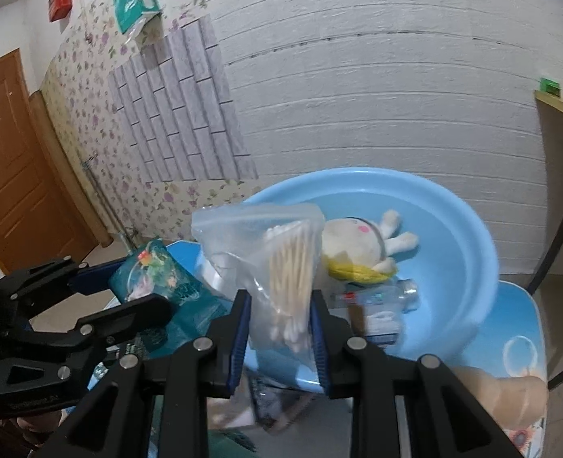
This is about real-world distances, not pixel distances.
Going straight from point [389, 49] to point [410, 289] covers 0.551 m.
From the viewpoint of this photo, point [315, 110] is 0.614 m away.
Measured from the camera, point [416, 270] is 0.240 m away.
